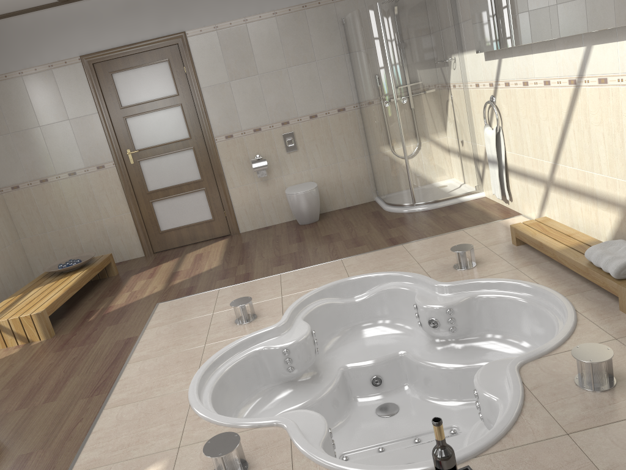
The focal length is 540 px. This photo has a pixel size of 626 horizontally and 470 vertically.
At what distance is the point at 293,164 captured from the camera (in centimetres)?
581

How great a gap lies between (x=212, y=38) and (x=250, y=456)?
438 centimetres

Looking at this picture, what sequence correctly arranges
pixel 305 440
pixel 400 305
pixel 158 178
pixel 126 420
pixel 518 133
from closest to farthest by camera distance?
1. pixel 305 440
2. pixel 126 420
3. pixel 400 305
4. pixel 518 133
5. pixel 158 178

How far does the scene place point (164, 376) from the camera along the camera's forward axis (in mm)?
3068

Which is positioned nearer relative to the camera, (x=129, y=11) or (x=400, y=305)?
(x=400, y=305)

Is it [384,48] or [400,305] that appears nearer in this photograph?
[400,305]

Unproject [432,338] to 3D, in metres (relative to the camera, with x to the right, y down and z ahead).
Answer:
(0.77, 0.67, 3.48)

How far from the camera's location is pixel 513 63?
12.8 ft

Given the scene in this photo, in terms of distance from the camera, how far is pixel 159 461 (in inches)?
91.2

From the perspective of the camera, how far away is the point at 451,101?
16.1 feet

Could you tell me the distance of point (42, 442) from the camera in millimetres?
2682

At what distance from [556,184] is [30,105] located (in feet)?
16.2

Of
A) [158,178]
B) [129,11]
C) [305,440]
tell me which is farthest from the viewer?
[158,178]

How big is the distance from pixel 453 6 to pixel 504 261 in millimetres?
2436

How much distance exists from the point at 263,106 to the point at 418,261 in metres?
2.63

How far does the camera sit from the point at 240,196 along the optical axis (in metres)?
5.85

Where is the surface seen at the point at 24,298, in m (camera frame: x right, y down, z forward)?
(-2.40, 0.53, 4.51)

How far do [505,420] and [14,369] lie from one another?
3196mm

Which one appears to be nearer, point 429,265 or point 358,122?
point 429,265

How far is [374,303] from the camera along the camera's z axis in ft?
12.5

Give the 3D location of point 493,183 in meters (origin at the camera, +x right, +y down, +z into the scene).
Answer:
(1.56, -0.44, 4.67)

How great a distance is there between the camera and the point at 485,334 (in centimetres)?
332

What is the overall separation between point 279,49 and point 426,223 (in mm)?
2350
